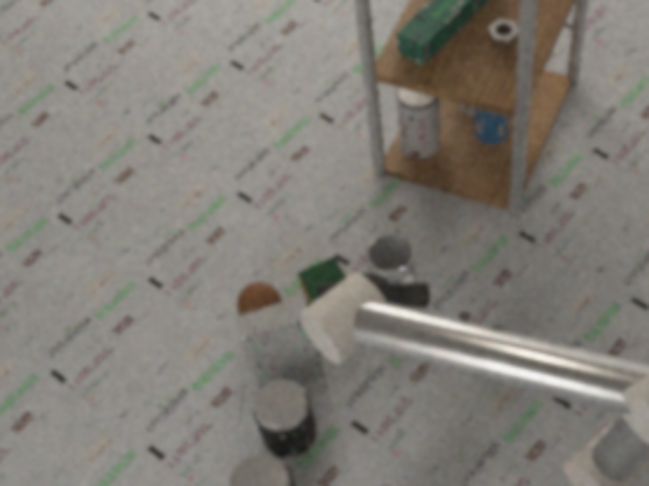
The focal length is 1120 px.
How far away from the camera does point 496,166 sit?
1769 mm

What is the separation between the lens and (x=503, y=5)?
1.669 metres

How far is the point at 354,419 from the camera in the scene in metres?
1.556

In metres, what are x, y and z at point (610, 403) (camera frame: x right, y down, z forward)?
(0.282, 0.157, 1.074)

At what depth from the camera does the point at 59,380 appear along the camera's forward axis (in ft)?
5.400

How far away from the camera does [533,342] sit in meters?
1.122

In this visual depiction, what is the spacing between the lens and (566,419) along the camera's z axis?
1519mm

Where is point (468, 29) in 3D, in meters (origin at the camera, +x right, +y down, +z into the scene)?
(0.211, -0.309, 1.649)

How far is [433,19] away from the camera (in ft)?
5.291

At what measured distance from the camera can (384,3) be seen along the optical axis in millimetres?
2023

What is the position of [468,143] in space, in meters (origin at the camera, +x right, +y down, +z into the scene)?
(0.232, -0.159, 1.802)

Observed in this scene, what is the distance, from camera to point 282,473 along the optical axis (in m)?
1.397
